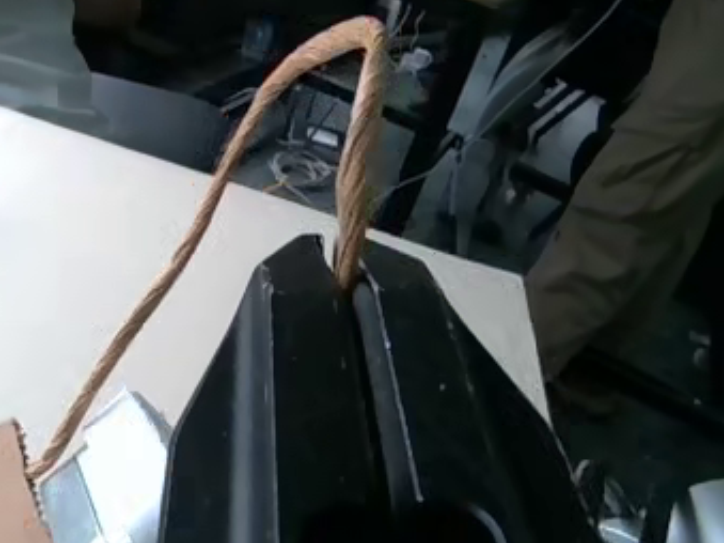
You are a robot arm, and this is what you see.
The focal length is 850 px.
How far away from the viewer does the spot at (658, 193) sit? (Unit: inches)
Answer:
~54 inches
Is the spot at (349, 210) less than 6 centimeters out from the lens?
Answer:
no
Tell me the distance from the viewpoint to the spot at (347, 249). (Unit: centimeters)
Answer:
~9 centimeters
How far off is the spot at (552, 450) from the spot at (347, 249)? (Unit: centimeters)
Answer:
~3 centimeters
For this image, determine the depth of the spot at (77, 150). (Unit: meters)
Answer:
~0.54 meters
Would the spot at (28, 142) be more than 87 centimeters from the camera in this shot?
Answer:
no
